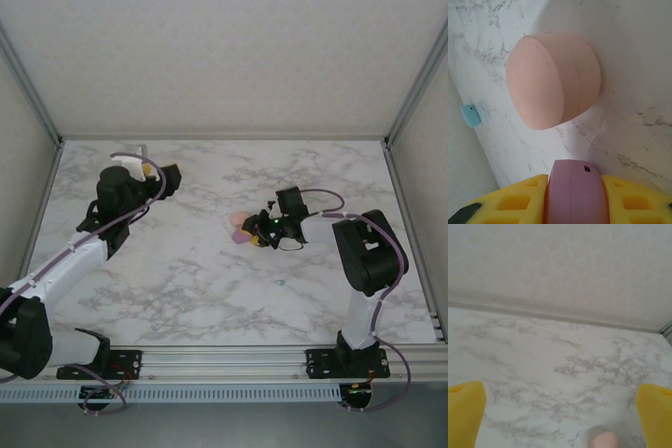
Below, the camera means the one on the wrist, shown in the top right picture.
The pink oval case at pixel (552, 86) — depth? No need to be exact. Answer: Around 3 inches.
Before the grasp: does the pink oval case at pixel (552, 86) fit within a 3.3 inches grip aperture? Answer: Yes.
